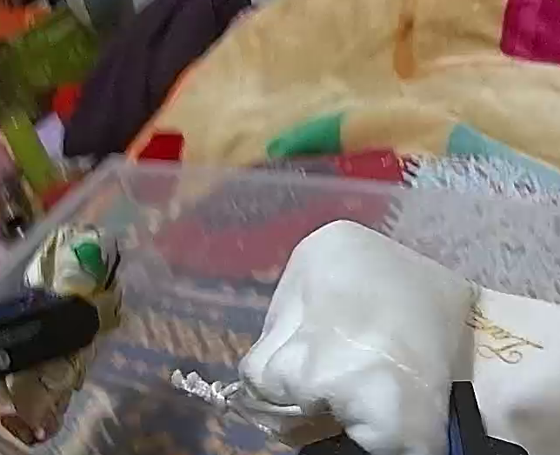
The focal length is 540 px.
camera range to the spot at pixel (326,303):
12.0 centimetres
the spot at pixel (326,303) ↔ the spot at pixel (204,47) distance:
74.1 centimetres
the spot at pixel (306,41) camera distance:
63.0 centimetres
